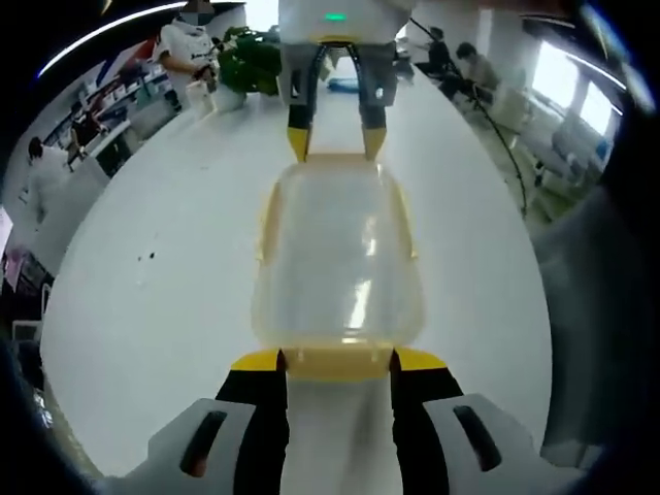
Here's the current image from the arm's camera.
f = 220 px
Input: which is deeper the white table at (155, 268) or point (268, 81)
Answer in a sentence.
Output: Of the white table at (155, 268) and point (268, 81), the camera is farther from point (268, 81).
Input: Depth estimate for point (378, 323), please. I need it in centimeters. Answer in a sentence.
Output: Along the camera's viewing axis, point (378, 323) is 18.7 cm out.
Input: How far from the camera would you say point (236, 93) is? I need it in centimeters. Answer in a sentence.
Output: In camera coordinates, point (236, 93) has a depth of 52.8 cm.
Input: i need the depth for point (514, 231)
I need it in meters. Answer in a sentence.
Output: The z-distance from the camera to point (514, 231) is 0.257 m.
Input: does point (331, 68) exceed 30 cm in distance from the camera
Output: yes
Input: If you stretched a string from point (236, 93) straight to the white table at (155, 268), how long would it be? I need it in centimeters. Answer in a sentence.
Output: The Euclidean distance from point (236, 93) to the white table at (155, 268) measures 61.2 cm.
